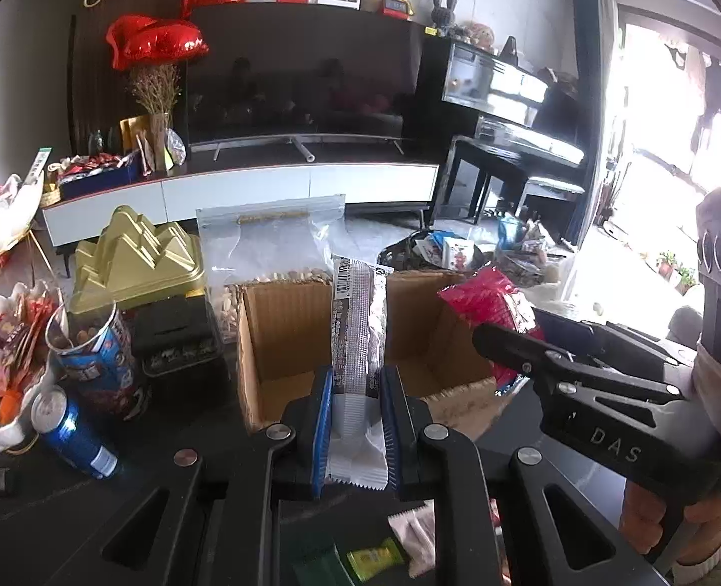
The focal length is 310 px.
Relative to the camera, the spot at pixel (440, 216) sits at a depth of 186.5 cm.
The spot at pixel (383, 328) is at a depth of 14.2 cm.
In this photo, of the spot at pixel (110, 193) and the spot at pixel (210, 86), the more distant one is the spot at pixel (210, 86).
In this photo, of the spot at pixel (401, 131) and the spot at pixel (347, 370), the more distant one is the spot at pixel (401, 131).
From where the picture was taken, the spot at pixel (113, 440) is about 24.3 cm away.
